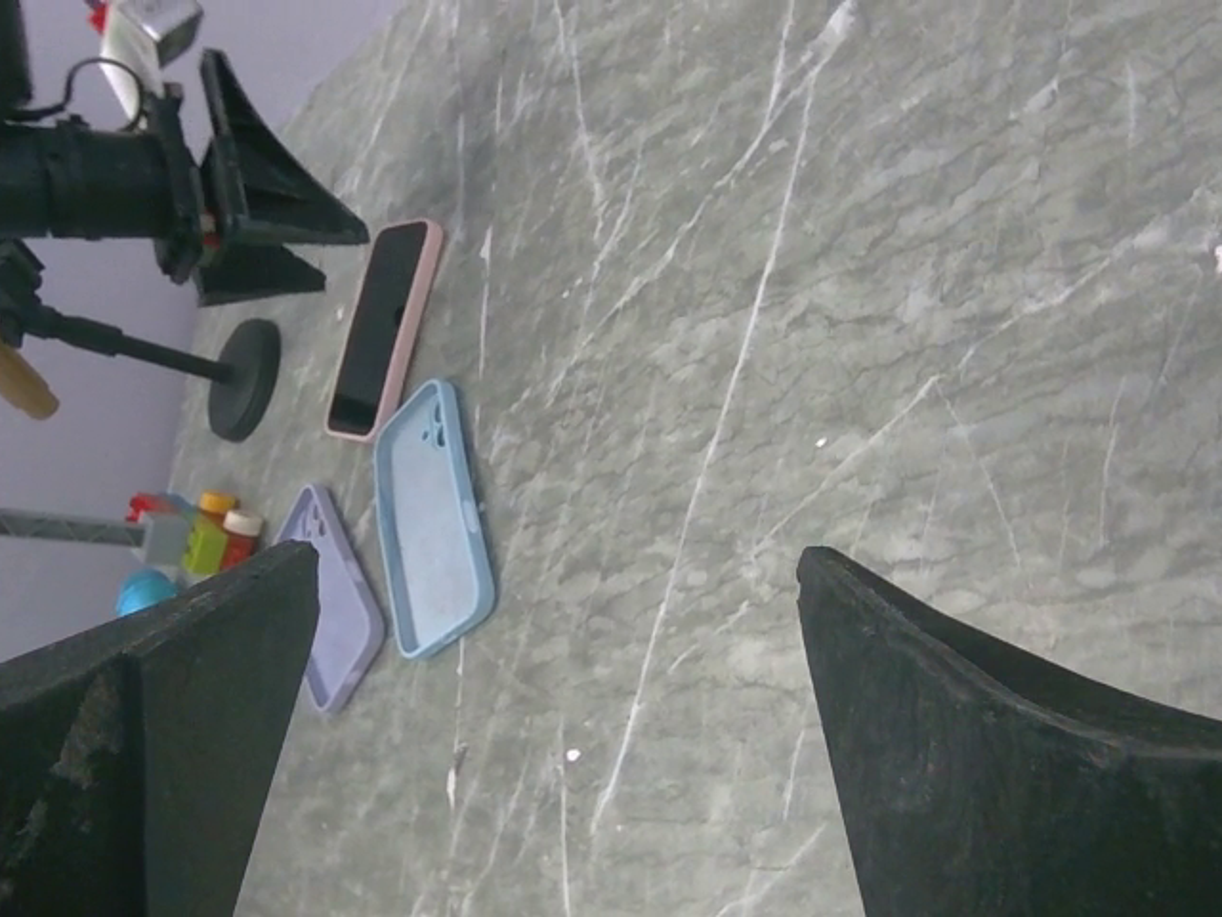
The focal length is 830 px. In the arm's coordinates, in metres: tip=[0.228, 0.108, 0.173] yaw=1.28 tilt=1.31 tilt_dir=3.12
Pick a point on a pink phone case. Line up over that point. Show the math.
Pink phone case: pixel (432, 230)
Going straight down, the gripper lands at: (948, 635)
Error right in the image ~ -0.290 m
Error up in the image ~ 0.283 m
Image right, in the arm's axes = (cos(yaw), sin(yaw)) = (cos(1.28), sin(1.28)) = (0.287, 0.958)
Image up, in the arm's axes = (-sin(yaw), cos(yaw)) = (-0.958, 0.287)
Move = error right * image right + error up * image up = -0.290 * (0.287, 0.958) + 0.283 * (-0.958, 0.287) = (-0.354, -0.197) m
Target = tip + move = (0.228, 0.108) + (-0.354, -0.197) = (-0.126, -0.089) m
Distance to move = sqrt((-0.354)**2 + (-0.197)**2) = 0.405 m
Lined up already (within 0.02 m)? 0.405 >= 0.02, so no
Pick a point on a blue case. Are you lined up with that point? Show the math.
Blue case: pixel (432, 543)
Going straight down, the gripper lands at: (948, 635)
Error right in the image ~ -0.277 m
Error up in the image ~ 0.074 m
Image right, in the arm's axes = (cos(yaw), sin(yaw)) = (cos(1.28), sin(1.28)) = (0.287, 0.958)
Image up, in the arm's axes = (-sin(yaw), cos(yaw)) = (-0.958, 0.287)
Move = error right * image right + error up * image up = -0.277 * (0.287, 0.958) + 0.074 * (-0.958, 0.287) = (-0.150, -0.244) m
Target = tip + move = (0.228, 0.108) + (-0.150, -0.244) = (0.078, -0.136) m
Distance to move = sqrt((-0.150)**2 + (-0.244)**2) = 0.286 m
Lined up (within 0.02 m)? 0.286 >= 0.02, so no
